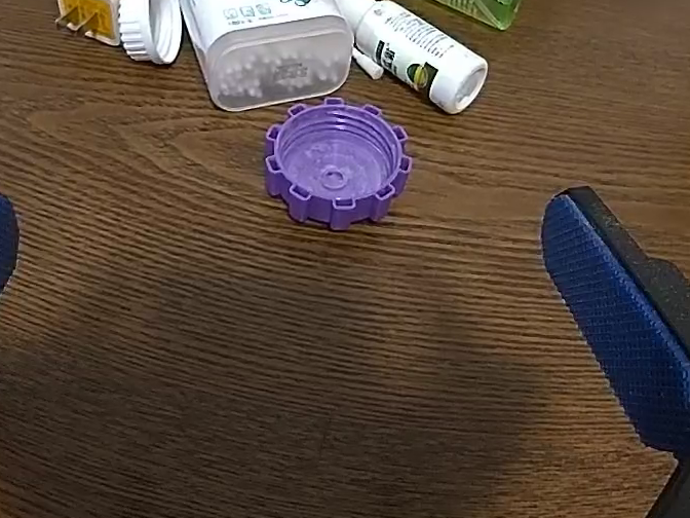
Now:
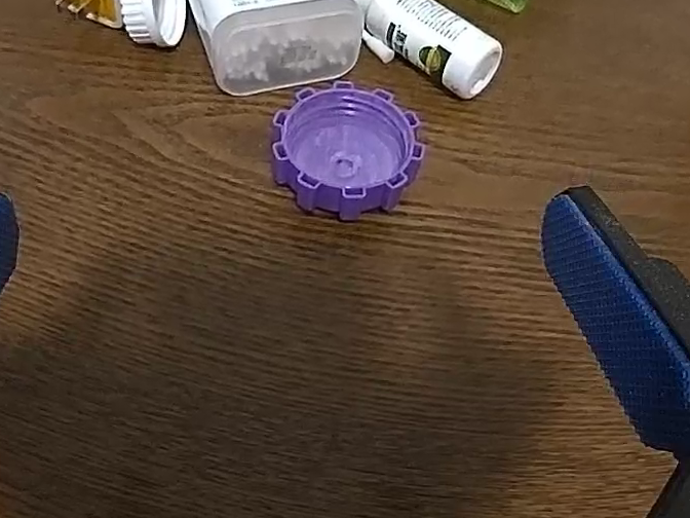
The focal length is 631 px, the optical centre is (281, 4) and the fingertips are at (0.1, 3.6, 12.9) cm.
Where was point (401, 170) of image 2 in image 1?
[390, 181]
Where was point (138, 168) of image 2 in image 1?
[135, 180]
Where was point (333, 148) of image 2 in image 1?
[324, 161]
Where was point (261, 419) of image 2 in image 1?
[254, 419]
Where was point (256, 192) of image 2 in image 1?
[250, 203]
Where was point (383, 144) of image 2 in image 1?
[372, 157]
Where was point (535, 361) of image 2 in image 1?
[519, 364]
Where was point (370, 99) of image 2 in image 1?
[359, 114]
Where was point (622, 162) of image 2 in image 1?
[606, 174]
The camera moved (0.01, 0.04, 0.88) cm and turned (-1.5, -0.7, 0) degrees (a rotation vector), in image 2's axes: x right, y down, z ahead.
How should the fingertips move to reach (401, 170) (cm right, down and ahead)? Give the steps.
Match in image 1: (390, 181)
Lens distortion: small
With the camera's turn undone = (390, 181) rotated by (1.5, 0.7, 0) degrees = (397, 164)
Shift in y = 164 - 170 = -6 px, too small to triangulate
Depth ≈ 20.6 cm
Right of the camera ≈ 4.1 cm
Down from the camera ≈ 5.6 cm
From the fingertips = (right, down, depth) - fingertips = (4.1, 5.6, 20.6) - (0.1, 3.6, 12.9) = (4.0, 2.0, 7.7) cm
Between the fingers? no
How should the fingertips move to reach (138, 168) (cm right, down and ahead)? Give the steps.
Match in image 1: (135, 180)
Lens distortion: small
With the camera's turn undone = (135, 180) rotated by (1.5, 0.7, 0) degrees = (144, 162)
Shift in x = 144 - 138 = 6 px, too small to triangulate
Depth ≈ 22.9 cm
Right of the camera ≈ -5.4 cm
Down from the camera ≈ 6.2 cm
From the fingertips = (right, down, depth) - fingertips = (-5.4, 6.2, 22.9) - (0.1, 3.6, 12.9) = (-5.5, 2.6, 10.0) cm
Between the fingers? no
